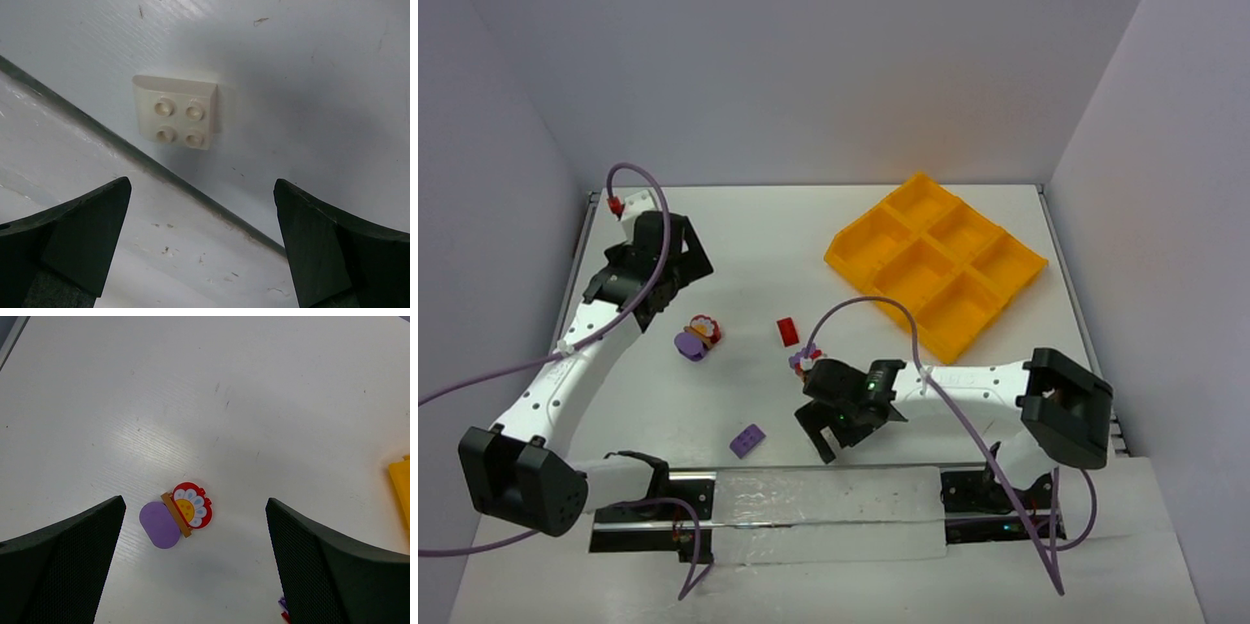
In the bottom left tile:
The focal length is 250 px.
Depth-wise, of point (x=337, y=584) and the brown bar at (x=176, y=514), the nearer is point (x=337, y=584).
For point (x=31, y=346) versus point (x=339, y=330), closer to the camera is point (x=31, y=346).
Measured point to point, point (x=31, y=346) and the brown bar at (x=176, y=514) are three hundred six millimetres apart.
